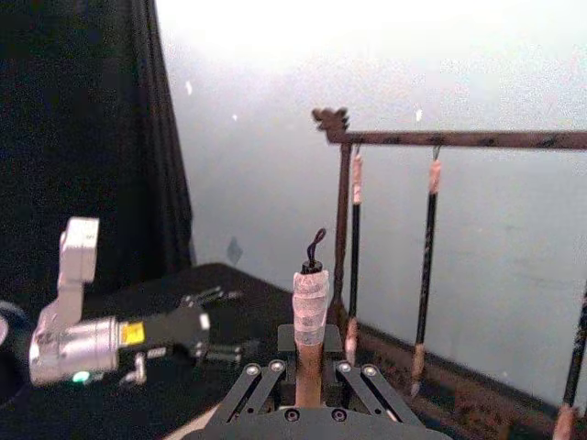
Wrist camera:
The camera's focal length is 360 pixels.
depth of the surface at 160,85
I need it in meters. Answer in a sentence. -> The surface at 160,85 sits 0.947 m from the camera.
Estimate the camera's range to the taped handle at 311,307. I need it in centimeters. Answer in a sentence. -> The estimated depth of the taped handle at 311,307 from the camera is 13.6 cm.
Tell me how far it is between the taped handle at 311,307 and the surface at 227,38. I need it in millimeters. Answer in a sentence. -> Taking depth into account, the taped handle at 311,307 and the surface at 227,38 are 761 mm apart.
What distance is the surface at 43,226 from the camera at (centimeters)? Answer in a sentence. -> From the viewpoint of this photo, the surface at 43,226 is 83.6 cm away.
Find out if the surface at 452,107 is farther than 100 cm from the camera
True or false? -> false
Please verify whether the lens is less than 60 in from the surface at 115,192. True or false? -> true
